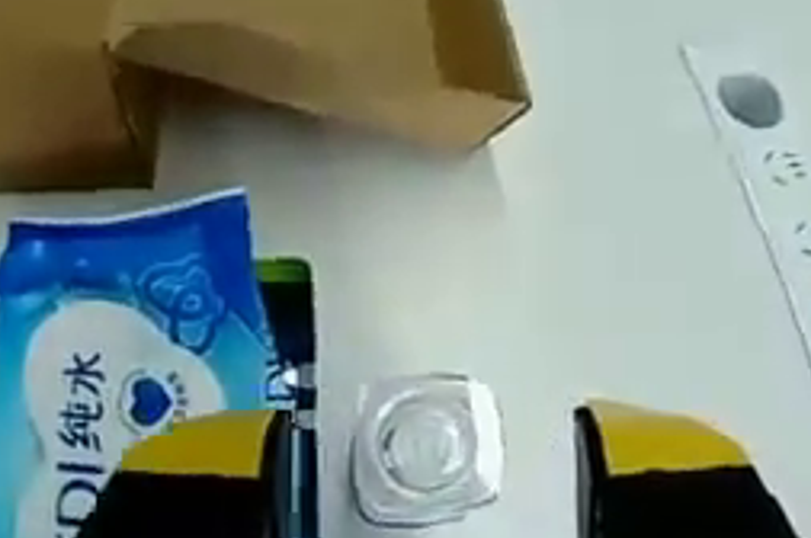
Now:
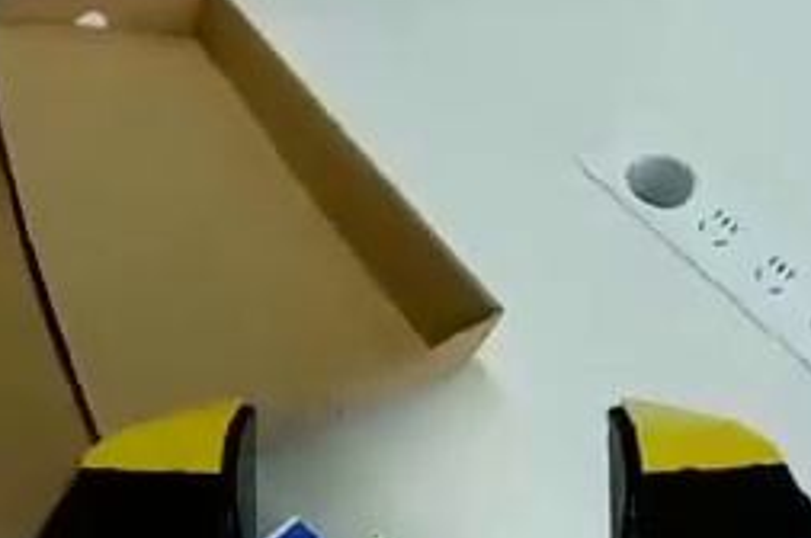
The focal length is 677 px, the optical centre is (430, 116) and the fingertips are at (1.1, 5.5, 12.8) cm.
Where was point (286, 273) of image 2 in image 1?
[360, 3]
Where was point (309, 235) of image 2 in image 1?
out of view
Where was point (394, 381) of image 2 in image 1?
[401, 115]
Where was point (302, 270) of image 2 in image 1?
[376, 9]
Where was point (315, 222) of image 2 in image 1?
out of view
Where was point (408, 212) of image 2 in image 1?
out of view
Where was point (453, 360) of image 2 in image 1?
[464, 129]
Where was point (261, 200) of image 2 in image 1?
out of view
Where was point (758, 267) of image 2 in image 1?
[803, 222]
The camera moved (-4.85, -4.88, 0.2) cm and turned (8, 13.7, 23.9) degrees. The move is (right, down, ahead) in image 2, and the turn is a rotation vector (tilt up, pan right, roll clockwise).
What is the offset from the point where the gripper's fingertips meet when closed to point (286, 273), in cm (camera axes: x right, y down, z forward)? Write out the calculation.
Match in image 1: (360, 3)
Lens distortion: small
With the camera's turn undone = (360, 3) rotated by (-8, -13.7, -23.9) degrees = (172, 167)
Shift in x = 172 - 286 = -114 px
Pixels from centre = 172 - 430 = -258 px
Depth = (focal length * move right - pixels from centre * move ahead) / shift = (677 * (-4.85) - (-258) * 0.2) / (-114) = (-3283.45 - (-51.6)) / (-114) = -3231.85 / (-114) = 28.3 cm
Right of the camera ≈ -6.2 cm
Down from the camera ≈ 6.8 cm
From the fingertips = (right, down, depth) - fingertips = (-6.2, 6.8, 28.3) - (1.1, 5.5, 12.8) = (-7.3, 1.3, 15.5) cm
Would the fingertips close on that exact spot? no
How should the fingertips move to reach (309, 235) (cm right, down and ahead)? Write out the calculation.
Match in image 1: out of view, so can't triangulate
Estimated depth ≈ 32.3 cm
Right of the camera ≈ -5.9 cm
Down from the camera ≈ 5.8 cm
From the fingertips = (right, down, depth) - fingertips = (-5.9, 5.8, 32.3) - (1.1, 5.5, 12.8) = (-7.0, 0.3, 19.5) cm
Would the fingertips close on that exact spot? no
